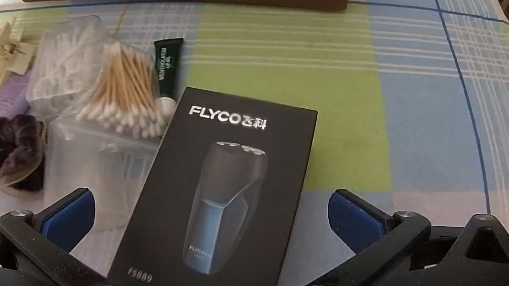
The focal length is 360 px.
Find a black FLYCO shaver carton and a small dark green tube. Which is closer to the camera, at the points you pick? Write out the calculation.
Black FLYCO shaver carton: pixel (223, 191), depth ≈ 17.2 cm
Small dark green tube: pixel (168, 64), depth ≈ 26.9 cm
Comparison: 17.2 < 26.9
Closer: black FLYCO shaver carton
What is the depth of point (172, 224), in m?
0.166
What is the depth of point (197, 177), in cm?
17.9
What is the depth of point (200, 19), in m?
0.305
